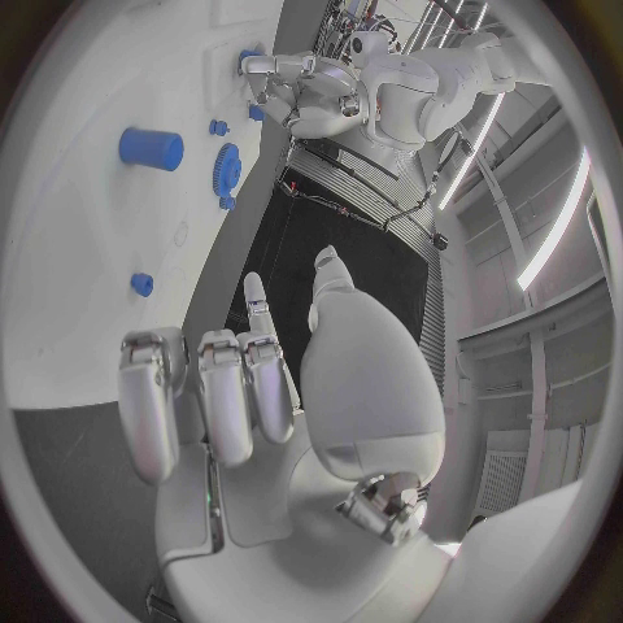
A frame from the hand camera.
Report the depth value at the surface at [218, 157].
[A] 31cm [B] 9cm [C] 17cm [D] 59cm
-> [C] 17cm
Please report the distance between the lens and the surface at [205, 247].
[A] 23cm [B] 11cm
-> [A] 23cm
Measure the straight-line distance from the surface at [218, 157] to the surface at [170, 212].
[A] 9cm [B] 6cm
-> [A] 9cm
